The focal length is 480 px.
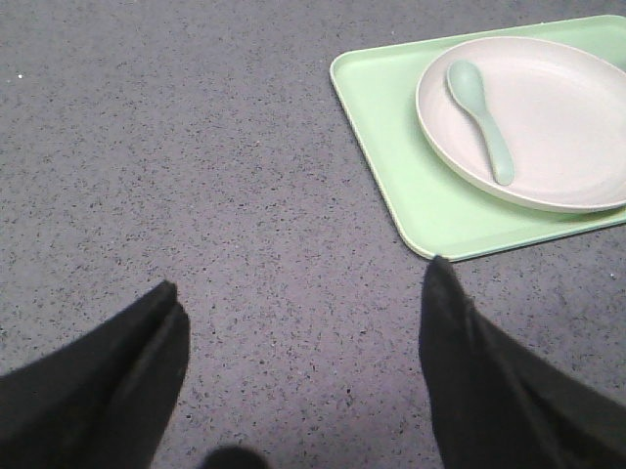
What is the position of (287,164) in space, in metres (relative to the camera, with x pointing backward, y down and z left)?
(-0.430, -0.043, 0.024)

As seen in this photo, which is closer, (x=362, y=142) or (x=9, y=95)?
(x=362, y=142)

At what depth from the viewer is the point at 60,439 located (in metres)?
0.06

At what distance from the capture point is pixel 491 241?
0.38 metres

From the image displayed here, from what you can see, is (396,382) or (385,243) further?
(385,243)

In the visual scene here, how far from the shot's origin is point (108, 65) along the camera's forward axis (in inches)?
20.09

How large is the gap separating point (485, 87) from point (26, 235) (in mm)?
442

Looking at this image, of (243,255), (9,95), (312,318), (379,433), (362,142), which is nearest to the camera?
(379,433)

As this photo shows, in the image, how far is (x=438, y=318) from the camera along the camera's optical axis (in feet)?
0.34

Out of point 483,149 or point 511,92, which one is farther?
point 511,92

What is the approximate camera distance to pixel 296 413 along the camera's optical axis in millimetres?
303

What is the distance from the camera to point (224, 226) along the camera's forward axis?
1.272 ft

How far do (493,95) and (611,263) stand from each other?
20.0 cm

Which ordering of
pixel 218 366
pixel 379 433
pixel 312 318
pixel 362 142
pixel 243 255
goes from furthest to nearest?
pixel 362 142
pixel 243 255
pixel 312 318
pixel 218 366
pixel 379 433

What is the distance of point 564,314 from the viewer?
1.143ft

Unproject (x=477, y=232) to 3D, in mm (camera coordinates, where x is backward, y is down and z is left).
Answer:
(-387, 16, -132)

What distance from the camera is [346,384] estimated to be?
31.5 centimetres

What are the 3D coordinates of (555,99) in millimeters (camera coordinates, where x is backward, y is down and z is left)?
(-485, -114, -242)

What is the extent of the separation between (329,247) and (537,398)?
1.011ft

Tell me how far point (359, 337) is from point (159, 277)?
0.15 meters

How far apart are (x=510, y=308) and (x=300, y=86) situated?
292 mm

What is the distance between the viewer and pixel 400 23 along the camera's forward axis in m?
0.57

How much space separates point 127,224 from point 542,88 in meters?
0.42
